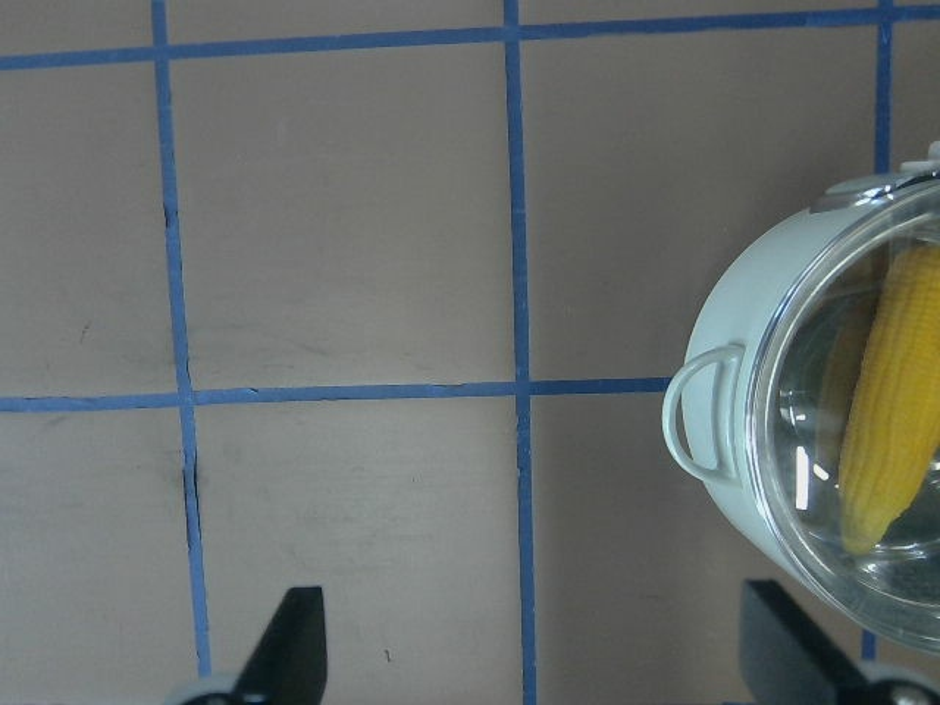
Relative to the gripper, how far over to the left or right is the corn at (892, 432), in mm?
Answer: The lateral shift required before the jaws line up with the corn at (892, 432) is 220 millimetres to the right.
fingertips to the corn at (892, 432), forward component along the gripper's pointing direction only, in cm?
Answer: Along where the gripper points, the separation between its tips and the corn at (892, 432) is 21.5 centimetres.
